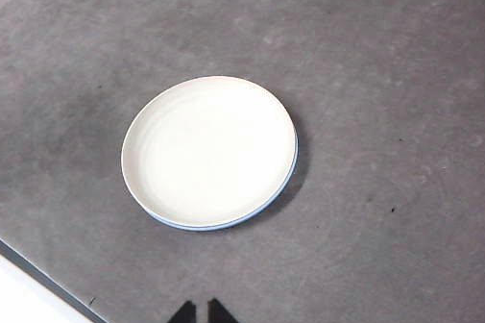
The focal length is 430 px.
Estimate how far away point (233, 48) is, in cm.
60.2
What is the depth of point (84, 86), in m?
0.638
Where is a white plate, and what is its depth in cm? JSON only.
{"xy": [209, 147], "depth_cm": 51.9}
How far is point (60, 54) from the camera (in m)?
0.686
